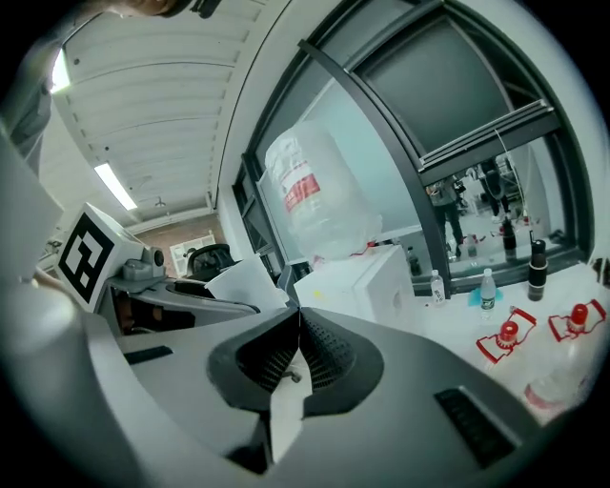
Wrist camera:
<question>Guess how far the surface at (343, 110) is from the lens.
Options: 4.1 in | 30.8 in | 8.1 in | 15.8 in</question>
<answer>30.8 in</answer>
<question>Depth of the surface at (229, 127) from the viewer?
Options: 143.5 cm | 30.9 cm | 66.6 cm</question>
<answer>143.5 cm</answer>
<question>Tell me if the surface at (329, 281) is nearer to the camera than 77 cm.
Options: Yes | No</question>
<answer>Yes</answer>
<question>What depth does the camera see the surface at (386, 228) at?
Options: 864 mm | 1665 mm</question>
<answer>864 mm</answer>
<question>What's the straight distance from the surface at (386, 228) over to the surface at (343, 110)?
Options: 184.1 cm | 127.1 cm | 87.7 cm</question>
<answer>87.7 cm</answer>
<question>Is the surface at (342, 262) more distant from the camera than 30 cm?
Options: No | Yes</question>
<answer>Yes</answer>
